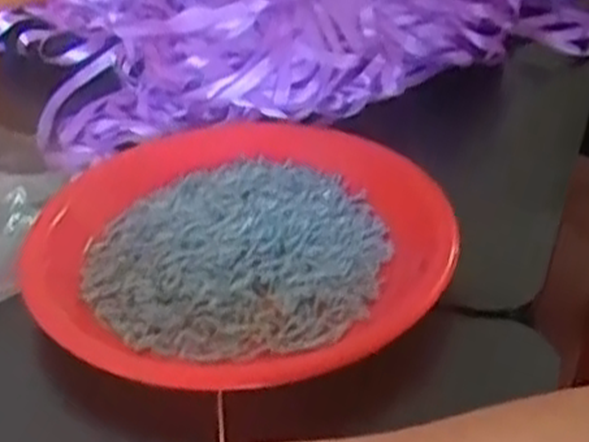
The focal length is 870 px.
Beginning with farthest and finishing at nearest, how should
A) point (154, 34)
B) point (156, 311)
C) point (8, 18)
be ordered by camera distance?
1. point (8, 18)
2. point (154, 34)
3. point (156, 311)

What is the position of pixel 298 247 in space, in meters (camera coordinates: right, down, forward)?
(0.002, 0.015, 0.477)

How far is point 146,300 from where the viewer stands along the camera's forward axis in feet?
1.49

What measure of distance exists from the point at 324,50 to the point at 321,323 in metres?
0.22

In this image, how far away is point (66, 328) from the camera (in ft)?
1.37

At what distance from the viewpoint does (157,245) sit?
48.3cm

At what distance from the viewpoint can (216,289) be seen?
1.482 feet

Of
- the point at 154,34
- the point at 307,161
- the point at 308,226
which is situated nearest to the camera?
the point at 308,226

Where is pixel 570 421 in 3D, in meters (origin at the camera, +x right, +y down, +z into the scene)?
(0.096, 0.070, 0.302)

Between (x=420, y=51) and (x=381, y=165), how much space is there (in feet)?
0.45

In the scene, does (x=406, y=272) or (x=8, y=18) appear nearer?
(x=406, y=272)

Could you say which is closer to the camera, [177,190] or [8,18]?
[177,190]

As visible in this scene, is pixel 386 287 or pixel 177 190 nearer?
pixel 386 287

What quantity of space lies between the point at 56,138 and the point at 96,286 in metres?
0.17

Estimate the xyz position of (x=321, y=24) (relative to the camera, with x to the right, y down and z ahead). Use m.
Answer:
(0.019, -0.134, 0.593)

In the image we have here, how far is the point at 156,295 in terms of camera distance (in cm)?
45.5

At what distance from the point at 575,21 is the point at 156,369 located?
0.50 metres

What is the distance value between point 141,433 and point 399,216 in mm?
184

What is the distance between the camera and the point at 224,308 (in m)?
0.45

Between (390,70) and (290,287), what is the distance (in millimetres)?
199

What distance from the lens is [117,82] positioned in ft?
2.13

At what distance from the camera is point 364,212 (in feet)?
1.67

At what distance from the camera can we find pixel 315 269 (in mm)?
467
